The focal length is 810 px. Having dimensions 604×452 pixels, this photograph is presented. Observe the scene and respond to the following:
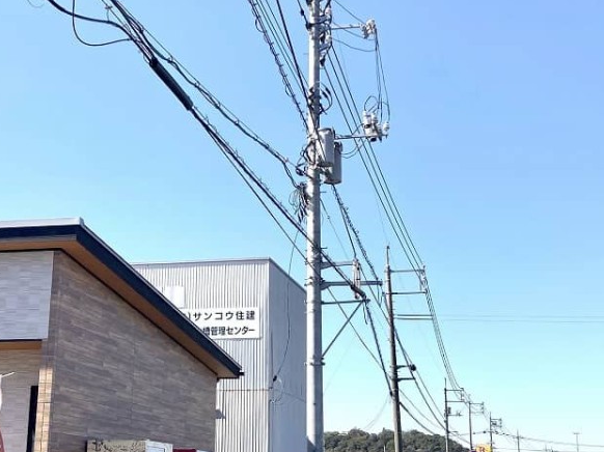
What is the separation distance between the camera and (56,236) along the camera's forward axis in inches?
478

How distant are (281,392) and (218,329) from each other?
2983 millimetres

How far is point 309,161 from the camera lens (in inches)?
691

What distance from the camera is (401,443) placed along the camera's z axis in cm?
2816

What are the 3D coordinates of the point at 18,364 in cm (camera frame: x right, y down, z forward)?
(-498, 243, 1380)

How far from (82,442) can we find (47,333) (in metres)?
2.04

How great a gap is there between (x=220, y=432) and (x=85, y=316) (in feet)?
42.6

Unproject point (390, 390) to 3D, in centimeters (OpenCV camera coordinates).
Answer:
(310, 584, 2881)

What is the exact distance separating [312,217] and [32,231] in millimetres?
6627

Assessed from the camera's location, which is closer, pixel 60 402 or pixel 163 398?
pixel 60 402

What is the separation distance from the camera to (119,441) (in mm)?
12732

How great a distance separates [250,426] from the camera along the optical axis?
25299 millimetres

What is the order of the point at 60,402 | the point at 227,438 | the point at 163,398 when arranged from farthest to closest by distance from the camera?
the point at 227,438, the point at 163,398, the point at 60,402

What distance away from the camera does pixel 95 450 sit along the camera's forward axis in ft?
41.9

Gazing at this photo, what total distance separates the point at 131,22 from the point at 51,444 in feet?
21.7

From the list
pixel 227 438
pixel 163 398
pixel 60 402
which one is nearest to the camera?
pixel 60 402

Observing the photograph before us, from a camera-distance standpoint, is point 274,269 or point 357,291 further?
point 274,269

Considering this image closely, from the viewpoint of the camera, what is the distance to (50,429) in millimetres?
11741

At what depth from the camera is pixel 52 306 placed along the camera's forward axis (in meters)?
12.3

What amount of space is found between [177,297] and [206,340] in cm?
825

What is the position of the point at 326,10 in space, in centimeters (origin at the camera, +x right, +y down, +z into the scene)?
(52, -486, 1855)

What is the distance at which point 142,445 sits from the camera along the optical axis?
496 inches
